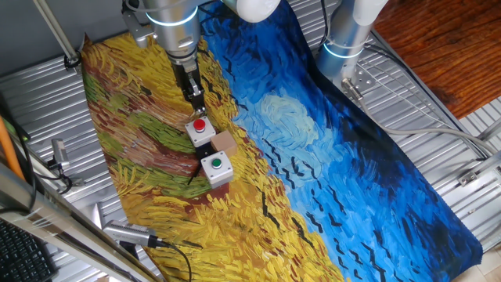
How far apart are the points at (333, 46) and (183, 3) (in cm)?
54.8
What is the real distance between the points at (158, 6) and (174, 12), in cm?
2.9
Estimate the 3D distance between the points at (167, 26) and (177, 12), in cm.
4.4
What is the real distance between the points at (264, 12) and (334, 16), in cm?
42.7
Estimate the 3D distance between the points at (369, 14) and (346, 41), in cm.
10.7
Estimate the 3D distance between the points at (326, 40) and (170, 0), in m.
0.57
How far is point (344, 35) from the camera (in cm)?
100.6
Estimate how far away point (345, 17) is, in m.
0.96
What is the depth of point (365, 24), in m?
0.97
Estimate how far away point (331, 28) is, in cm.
102.6
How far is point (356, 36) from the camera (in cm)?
100.3
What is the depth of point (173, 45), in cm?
72.6
